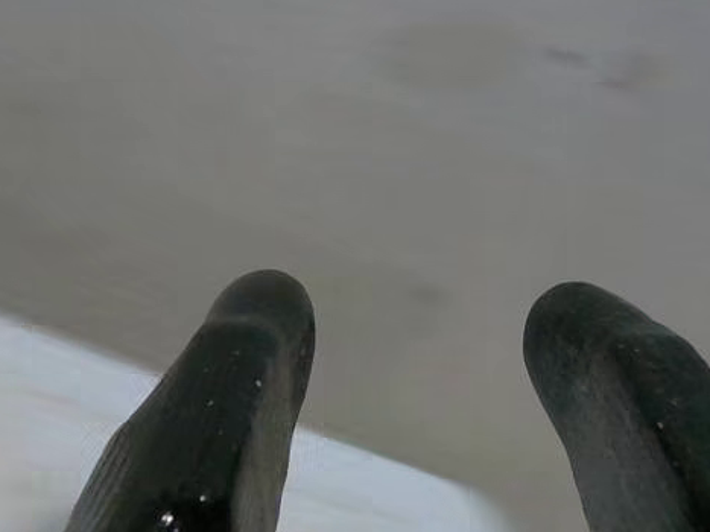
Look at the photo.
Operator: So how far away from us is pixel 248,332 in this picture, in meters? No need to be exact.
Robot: The depth is 0.07 meters.
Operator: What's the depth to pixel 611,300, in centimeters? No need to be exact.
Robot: The camera is 9 centimeters from pixel 611,300.
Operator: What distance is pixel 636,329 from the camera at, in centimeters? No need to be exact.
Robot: I'd estimate 8 centimeters.
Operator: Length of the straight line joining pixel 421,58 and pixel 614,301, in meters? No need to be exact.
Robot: About 0.31 meters apart.
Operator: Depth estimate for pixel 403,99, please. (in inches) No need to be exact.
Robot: Roughly 15 inches from the viewpoint.
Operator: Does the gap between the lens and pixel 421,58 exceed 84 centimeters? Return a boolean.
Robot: False
